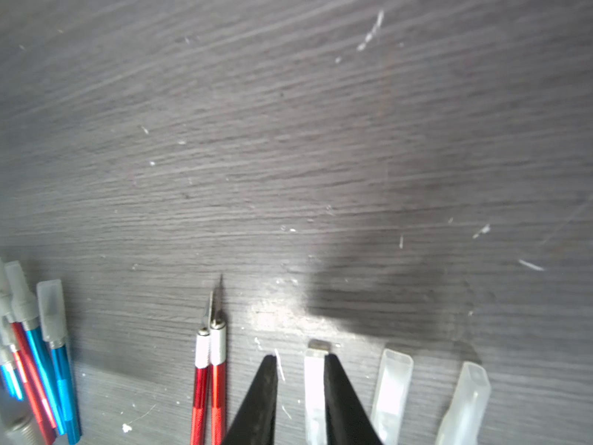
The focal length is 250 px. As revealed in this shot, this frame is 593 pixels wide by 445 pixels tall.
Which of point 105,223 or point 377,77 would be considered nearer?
point 377,77

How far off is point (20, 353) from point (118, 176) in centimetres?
17.8

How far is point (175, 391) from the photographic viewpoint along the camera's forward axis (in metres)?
0.164

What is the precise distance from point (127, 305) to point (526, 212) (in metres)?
0.205

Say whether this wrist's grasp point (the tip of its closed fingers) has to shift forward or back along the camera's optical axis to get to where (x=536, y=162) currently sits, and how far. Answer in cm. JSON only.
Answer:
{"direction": "back", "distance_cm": 2.2}

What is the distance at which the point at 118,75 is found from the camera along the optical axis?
0.121m

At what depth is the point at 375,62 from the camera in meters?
0.083

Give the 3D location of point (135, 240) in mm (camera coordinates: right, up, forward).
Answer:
(-90, -10, 144)

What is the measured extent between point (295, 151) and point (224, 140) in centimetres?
3.3

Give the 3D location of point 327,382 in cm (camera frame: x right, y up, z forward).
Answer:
(1.1, -4.9, 8.2)

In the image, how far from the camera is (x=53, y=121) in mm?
145

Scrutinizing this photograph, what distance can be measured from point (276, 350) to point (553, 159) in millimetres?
128

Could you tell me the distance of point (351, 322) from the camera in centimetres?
10.7

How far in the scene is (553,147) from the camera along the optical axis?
70 mm

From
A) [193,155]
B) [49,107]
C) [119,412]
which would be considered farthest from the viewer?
[119,412]

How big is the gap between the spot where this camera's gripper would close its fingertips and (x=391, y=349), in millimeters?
37

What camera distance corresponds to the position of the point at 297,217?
4.13 inches

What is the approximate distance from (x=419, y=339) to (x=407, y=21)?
105 mm

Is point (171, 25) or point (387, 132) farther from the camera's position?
point (171, 25)

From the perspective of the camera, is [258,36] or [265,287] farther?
[265,287]

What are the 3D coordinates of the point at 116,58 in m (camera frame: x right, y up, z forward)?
(-0.083, 0.071, 0.119)

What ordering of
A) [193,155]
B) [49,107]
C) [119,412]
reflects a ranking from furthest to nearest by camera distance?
[119,412] > [49,107] > [193,155]

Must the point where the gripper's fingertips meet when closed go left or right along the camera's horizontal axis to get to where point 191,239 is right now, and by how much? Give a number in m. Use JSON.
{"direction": "left", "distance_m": 0.057}

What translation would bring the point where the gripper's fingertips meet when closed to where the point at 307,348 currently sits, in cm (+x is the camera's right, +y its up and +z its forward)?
(0.1, -0.5, 2.4)

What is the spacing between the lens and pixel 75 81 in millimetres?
132

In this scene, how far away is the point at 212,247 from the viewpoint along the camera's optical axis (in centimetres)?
12.5

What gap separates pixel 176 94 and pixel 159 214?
0.184ft
